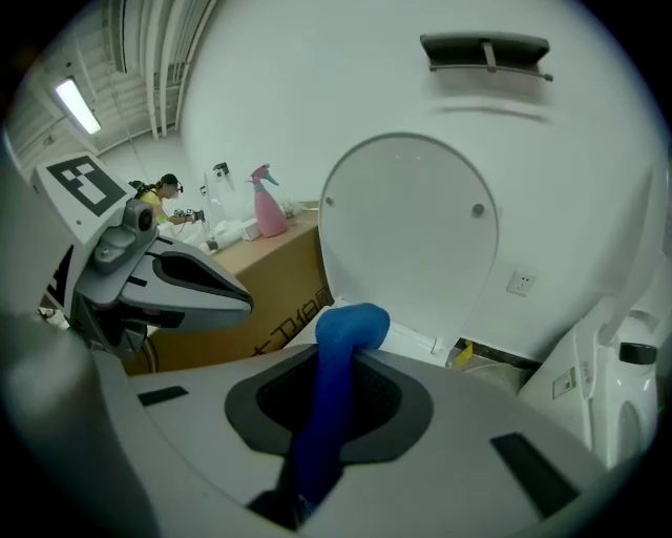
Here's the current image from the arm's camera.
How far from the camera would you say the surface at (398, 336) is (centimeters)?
Approx. 35.0 cm.

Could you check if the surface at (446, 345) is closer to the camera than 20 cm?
No.

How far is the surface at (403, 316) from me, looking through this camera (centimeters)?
Approx. 34.5 cm.

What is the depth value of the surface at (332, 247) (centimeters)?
Approx. 39.6 cm.

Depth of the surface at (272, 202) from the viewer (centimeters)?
Approx. 43.8 cm.

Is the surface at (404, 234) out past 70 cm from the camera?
No.

